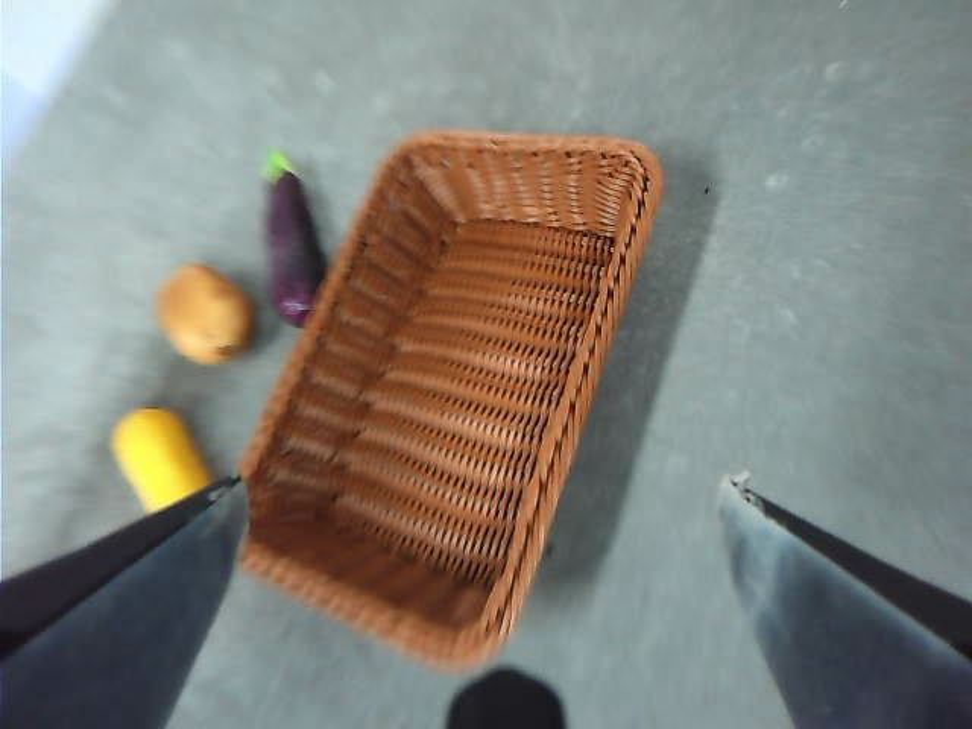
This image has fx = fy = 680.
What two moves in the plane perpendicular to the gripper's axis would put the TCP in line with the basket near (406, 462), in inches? To center the basket near (406, 462) on the tool axis, the gripper moves 2.2 in left and 5.4 in down.
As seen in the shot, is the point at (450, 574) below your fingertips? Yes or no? Yes.
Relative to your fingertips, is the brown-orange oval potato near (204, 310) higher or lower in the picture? In the picture, the brown-orange oval potato near (204, 310) appears higher than the fingertips.
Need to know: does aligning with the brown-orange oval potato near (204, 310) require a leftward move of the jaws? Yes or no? yes
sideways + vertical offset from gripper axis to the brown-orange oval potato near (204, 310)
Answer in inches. Move the gripper 8.3 in left and 2.8 in down.
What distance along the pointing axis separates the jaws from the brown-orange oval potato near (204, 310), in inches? The brown-orange oval potato near (204, 310): 14.2 in.
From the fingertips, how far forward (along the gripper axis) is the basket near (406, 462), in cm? Still 25.3 cm.
